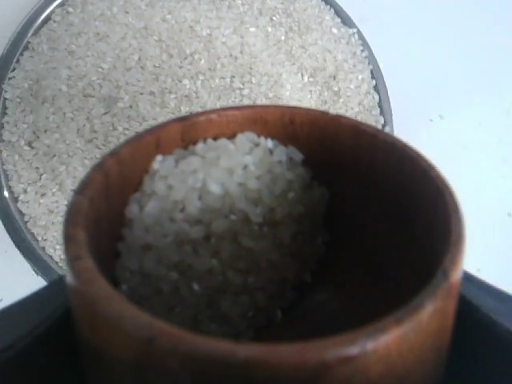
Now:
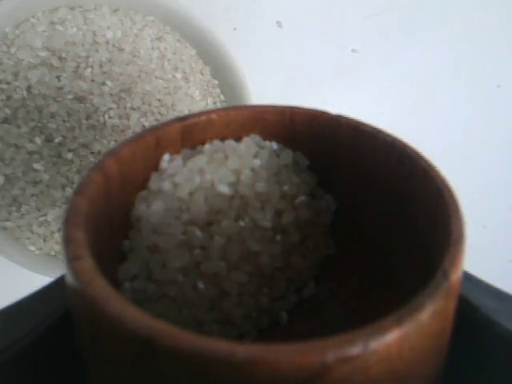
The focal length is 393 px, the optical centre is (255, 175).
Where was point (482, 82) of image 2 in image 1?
out of view
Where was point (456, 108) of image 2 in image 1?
out of view
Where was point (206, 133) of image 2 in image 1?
moved
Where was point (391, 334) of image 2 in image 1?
on the gripper
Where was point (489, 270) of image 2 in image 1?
out of view
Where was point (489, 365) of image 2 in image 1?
on the gripper
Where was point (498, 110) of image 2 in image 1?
out of view
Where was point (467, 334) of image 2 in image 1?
on the gripper
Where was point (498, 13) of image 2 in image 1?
out of view
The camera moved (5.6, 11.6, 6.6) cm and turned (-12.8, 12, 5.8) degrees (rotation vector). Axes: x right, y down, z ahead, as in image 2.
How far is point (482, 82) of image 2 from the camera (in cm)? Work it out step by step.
Same point in image 1: out of view, so can't triangulate
Depth by eye ≈ 27.6 cm
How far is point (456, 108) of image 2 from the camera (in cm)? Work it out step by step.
Same point in image 1: out of view, so can't triangulate
Depth by eye ≈ 27.2 cm
